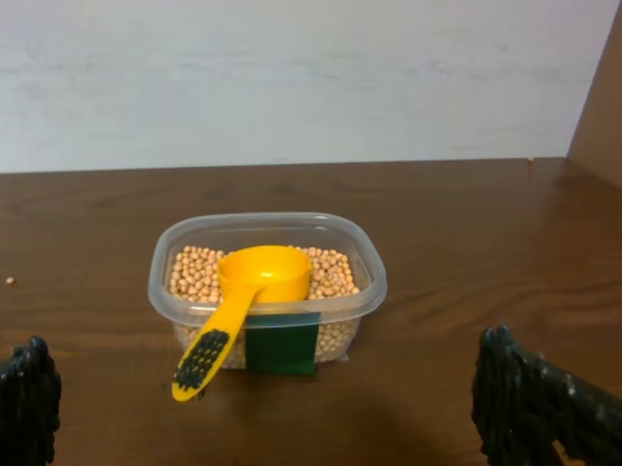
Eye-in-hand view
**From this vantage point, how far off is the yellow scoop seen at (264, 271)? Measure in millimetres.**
Close to 301 millimetres.

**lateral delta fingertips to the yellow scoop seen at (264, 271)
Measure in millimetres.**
From here, 5 millimetres to the right.

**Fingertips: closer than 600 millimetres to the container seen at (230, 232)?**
yes

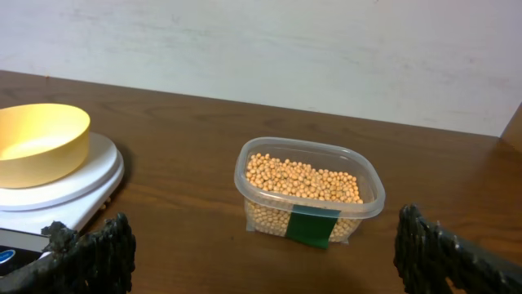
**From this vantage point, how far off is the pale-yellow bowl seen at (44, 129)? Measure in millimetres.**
Close to 323 millimetres.

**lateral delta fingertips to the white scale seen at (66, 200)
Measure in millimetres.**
From here, 199 millimetres to the left.

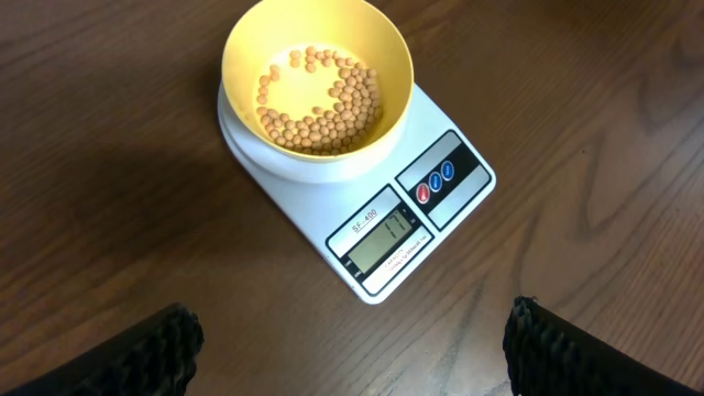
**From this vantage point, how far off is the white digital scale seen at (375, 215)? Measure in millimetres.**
Close to 268 millimetres.

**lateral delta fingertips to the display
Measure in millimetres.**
From here, 29 millimetres to the right.

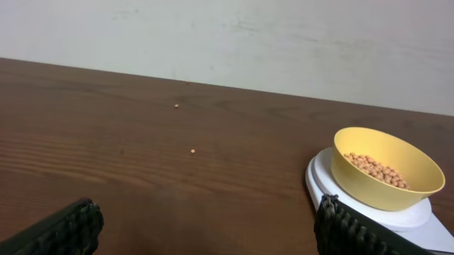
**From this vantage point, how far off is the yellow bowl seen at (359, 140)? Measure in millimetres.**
Close to 349 millimetres.

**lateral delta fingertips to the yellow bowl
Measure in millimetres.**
From here, 210 millimetres to the right.

